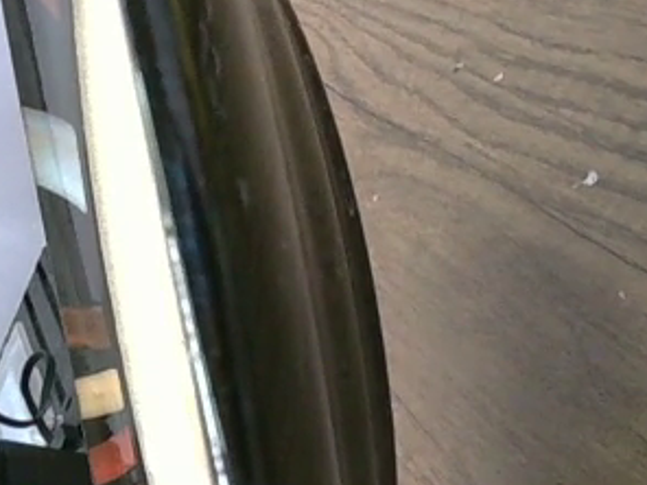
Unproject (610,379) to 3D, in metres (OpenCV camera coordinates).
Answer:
(0.083, 0.040, 0.244)

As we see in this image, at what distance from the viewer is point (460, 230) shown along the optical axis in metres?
0.316

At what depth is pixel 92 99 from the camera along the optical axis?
0.177 metres

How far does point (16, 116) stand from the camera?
27.22 inches

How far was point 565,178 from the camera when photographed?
11.14 inches

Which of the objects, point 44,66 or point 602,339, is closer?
point 44,66

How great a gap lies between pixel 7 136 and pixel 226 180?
0.685m

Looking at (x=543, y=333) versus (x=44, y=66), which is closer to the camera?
(x=44, y=66)

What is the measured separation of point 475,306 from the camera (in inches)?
11.69

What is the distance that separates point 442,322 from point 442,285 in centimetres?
1.4

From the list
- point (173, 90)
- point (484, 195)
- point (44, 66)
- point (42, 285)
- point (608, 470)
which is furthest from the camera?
point (42, 285)

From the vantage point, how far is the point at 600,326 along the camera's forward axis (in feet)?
0.829

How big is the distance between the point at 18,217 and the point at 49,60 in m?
0.562

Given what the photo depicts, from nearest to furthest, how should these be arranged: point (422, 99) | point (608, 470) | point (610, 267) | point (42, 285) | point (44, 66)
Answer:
1. point (44, 66)
2. point (608, 470)
3. point (610, 267)
4. point (422, 99)
5. point (42, 285)

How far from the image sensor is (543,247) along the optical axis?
28.1 cm

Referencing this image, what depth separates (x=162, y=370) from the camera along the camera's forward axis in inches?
6.83

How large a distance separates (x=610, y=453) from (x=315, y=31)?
286mm

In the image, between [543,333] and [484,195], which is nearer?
[543,333]

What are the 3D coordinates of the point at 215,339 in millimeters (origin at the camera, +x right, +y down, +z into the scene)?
(-7, 7, 57)

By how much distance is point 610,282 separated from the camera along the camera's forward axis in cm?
25.5

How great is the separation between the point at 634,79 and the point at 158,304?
17.7 cm

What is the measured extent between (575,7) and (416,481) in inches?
6.87

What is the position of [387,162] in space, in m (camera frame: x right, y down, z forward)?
(0.027, -0.033, 0.367)
